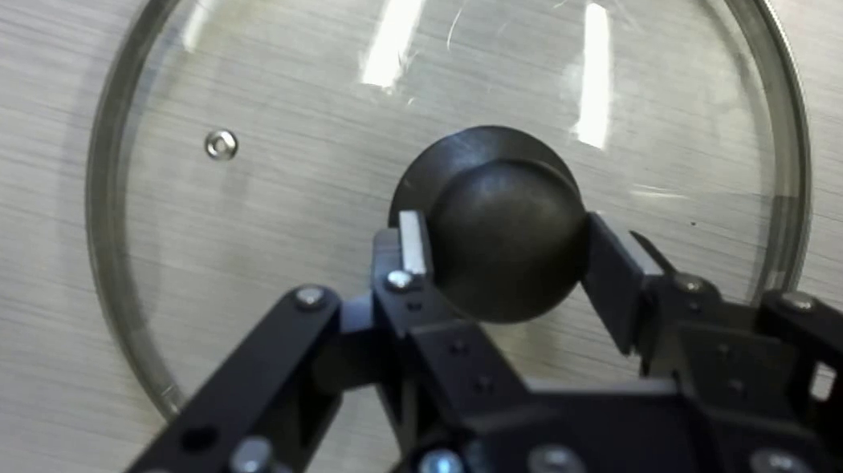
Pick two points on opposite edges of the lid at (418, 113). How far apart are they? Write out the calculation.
Real span ~ 24.5 cm
Edges: (88, 179), (784, 41)
Span in pixels = sqrt((784 - 88)**2 + (179 - 41)**2) = 710 px
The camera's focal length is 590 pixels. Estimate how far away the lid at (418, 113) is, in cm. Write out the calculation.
Depth = focal length * real span / span in pixels = 590 * 24.5 / 710 = 20.4 cm
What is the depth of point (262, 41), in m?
0.199
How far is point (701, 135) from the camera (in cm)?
21.2
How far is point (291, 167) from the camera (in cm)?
20.3
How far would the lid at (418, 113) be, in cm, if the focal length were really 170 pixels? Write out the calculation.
Depth = focal length * real span / span in pixels = 170 * 24.5 / 710 = 5.9 cm
